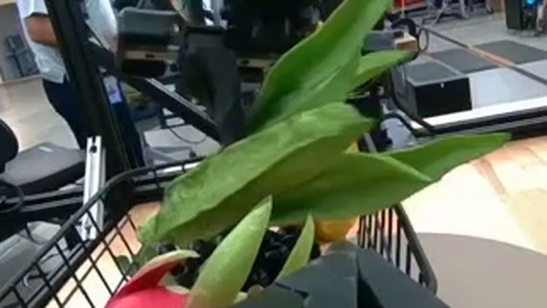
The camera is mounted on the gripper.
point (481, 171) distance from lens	649mm
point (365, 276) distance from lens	91mm
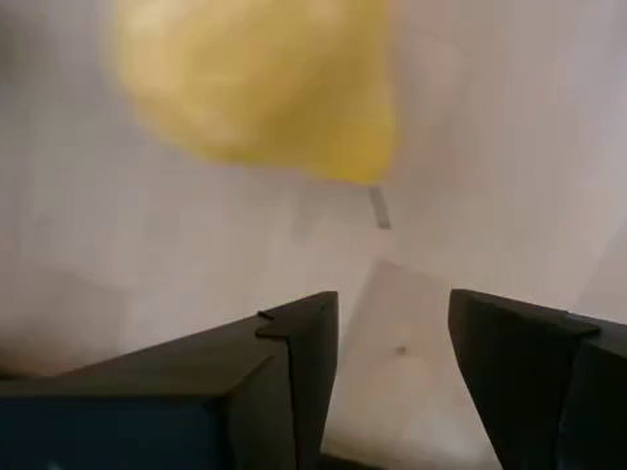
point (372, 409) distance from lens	210mm
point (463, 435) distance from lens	211mm
